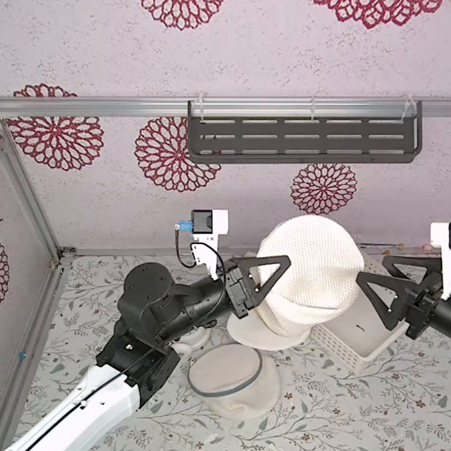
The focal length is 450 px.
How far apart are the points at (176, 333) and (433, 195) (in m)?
0.875
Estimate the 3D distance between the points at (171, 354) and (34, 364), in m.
0.618
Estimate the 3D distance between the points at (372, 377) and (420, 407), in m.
0.115
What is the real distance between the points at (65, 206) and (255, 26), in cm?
63.3
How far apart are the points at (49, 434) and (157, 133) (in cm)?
75.8
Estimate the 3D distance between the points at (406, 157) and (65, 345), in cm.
87.1
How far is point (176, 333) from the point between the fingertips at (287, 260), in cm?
18.2
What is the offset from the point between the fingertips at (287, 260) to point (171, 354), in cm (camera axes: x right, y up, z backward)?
-15.0, -12.2, 6.4
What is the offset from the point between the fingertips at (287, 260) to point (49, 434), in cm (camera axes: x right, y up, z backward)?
-25.9, -19.0, 16.2
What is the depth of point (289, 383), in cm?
98.3
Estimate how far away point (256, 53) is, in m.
0.894
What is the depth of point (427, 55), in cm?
89.6
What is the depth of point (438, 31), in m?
0.861
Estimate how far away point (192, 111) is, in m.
0.937
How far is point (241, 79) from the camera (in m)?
0.932
